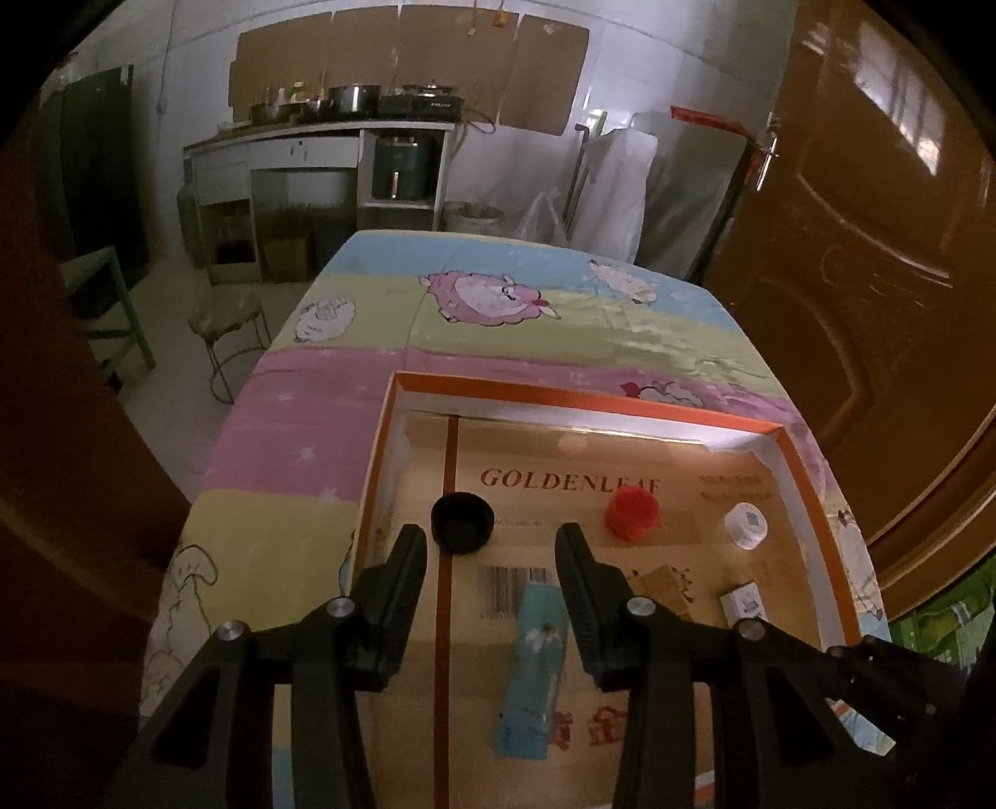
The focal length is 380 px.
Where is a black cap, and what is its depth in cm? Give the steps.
Position in the image: (461, 515)
Edges: (462, 491), (462, 554)
Size in pixels = 554 - 491 = 63 px
Physical size ≈ 3.0 cm
Depth = focal length · physical size / size in pixels = 380 · 3.0 / 63 = 18.1 cm
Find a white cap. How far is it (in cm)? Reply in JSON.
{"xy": [745, 523], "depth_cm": 19.6}
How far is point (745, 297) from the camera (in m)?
0.76
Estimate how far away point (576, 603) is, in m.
0.09
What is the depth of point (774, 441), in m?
0.25
